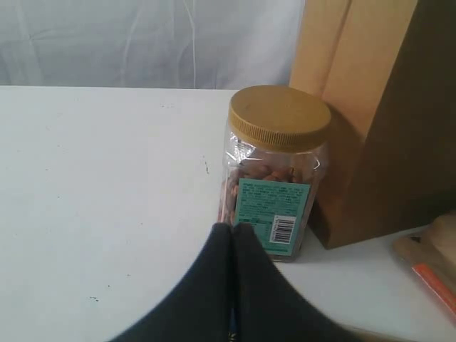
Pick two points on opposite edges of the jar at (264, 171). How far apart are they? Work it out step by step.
Real size ≈ 8.4 cm
Edges: (223, 168), (322, 177)
Size in pixels = √((322 − 223)² + (177 − 168)²) = 99 px
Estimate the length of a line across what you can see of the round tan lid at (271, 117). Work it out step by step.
Real size ≈ 7.7 cm
Edges: (230, 114), (329, 123)
Size in pixels = √((329 − 230)² + (123 − 114)²) = 99 px
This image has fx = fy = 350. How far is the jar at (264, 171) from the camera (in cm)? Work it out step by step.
Distance = focal length × real size / size in pixels = 350 × 8.4 / 99 = 29.7 cm
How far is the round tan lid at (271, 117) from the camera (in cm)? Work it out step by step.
Distance = focal length × real size / size in pixels = 350 × 7.7 / 99 = 27.2 cm
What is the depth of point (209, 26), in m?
0.727
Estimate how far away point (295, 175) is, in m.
0.286
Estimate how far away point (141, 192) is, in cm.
43.6
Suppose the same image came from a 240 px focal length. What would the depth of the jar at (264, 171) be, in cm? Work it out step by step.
Distance = focal length × real size / size in pixels = 240 × 8.4 / 99 = 20.4 cm
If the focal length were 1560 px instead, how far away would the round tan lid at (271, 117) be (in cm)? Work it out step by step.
Distance = focal length × real size / size in pixels = 1560 × 7.7 / 99 = 121.3 cm
